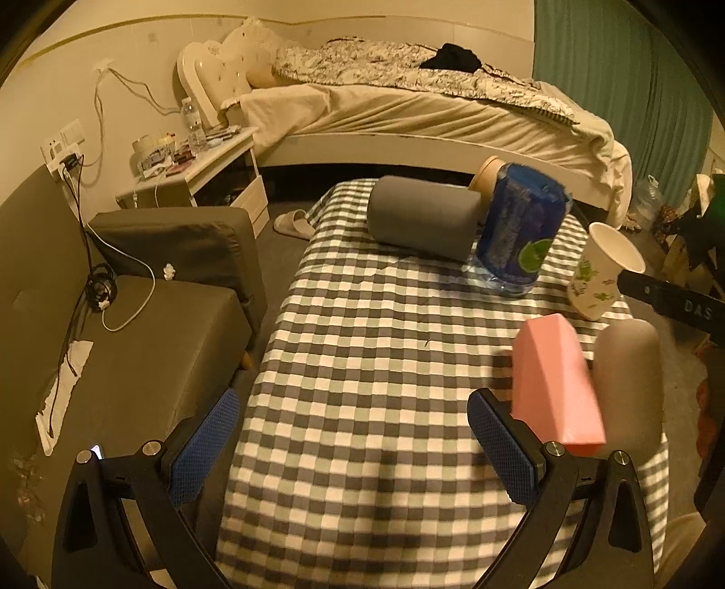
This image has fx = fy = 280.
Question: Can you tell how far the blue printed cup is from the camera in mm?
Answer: 179

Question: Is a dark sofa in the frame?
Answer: Yes.

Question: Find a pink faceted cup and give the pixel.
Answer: <554, 384>

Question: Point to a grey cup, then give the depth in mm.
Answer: <421, 222>, 231 millimeters

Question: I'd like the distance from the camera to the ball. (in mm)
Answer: Not in view.

